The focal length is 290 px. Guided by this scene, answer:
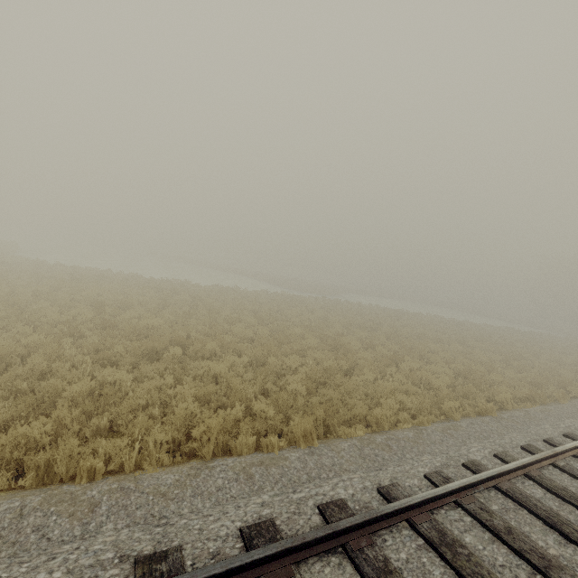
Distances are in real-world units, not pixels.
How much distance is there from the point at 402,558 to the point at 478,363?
553 inches

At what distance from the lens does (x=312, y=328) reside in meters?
16.1

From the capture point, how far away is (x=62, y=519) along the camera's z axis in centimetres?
329

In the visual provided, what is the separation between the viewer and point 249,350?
34.7ft

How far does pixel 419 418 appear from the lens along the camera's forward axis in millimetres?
7332

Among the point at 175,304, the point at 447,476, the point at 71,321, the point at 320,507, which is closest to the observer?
the point at 320,507

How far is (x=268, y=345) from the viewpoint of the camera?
36.7 ft

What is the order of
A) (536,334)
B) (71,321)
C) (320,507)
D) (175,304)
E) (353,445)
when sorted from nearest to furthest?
(320,507) → (353,445) → (71,321) → (175,304) → (536,334)

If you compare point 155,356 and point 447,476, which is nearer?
point 447,476

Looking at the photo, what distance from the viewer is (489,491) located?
4.79 m

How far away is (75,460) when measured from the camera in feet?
14.2

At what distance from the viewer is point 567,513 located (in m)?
4.61

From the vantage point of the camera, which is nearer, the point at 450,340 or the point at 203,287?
the point at 450,340

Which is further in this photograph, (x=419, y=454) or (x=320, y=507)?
(x=419, y=454)

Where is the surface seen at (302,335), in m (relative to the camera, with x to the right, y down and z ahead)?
(0.70, 2.31, 14.38)

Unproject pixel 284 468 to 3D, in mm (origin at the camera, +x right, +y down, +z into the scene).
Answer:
(-66, 2925, 4715)

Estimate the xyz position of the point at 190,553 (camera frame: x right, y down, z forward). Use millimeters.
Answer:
(-1035, 2764, 3023)

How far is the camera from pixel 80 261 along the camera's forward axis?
1348 inches

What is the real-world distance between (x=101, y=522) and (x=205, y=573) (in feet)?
5.11
